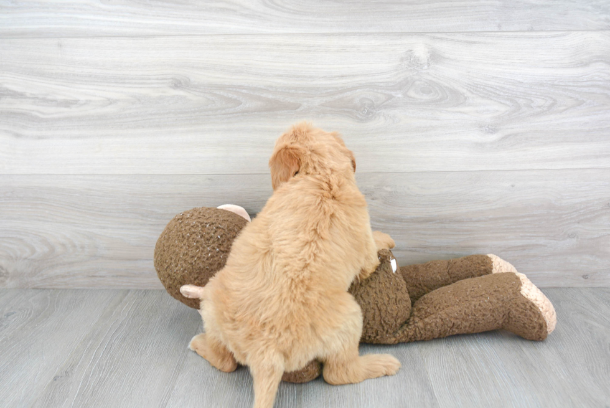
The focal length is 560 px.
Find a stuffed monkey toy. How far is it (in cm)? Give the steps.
Position in the image: (375, 295)
Edges: (154, 251), (556, 320)
Size in the image = √((556 − 154)² + (320 − 251)²) = 408 px
Real size ≈ 66.0 cm
Depth = focal length × real size ÷ size in the image = 560 × 66.0 ÷ 408 = 90.6 cm
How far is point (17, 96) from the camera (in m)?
1.03
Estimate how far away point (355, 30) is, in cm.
97.4
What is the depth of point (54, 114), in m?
1.03
